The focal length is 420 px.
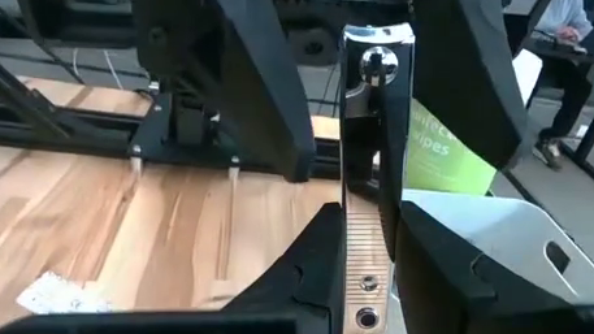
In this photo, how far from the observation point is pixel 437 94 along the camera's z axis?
126 mm

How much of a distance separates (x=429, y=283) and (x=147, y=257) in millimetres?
349

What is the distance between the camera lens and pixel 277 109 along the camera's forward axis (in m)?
0.084

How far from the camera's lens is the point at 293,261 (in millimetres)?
74

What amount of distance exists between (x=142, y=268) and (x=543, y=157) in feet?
9.887

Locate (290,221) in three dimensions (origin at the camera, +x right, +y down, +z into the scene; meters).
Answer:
(-0.006, 0.058, 0.455)

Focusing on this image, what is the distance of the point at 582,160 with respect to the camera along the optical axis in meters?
2.727

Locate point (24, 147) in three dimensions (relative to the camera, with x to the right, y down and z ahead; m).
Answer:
(-0.300, -0.022, 0.488)

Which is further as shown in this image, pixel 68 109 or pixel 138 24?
pixel 68 109

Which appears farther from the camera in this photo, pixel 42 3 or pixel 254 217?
pixel 254 217

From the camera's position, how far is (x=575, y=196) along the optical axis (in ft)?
7.846

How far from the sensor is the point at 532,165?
2.661 metres

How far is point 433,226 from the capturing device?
8.7cm

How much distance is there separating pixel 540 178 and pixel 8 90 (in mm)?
2751

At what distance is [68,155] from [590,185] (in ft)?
9.711

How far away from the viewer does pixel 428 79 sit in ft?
0.432

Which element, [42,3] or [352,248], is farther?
[42,3]

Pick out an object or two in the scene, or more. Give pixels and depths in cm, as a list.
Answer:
- metal nail clipper (365, 172): 9.4 cm
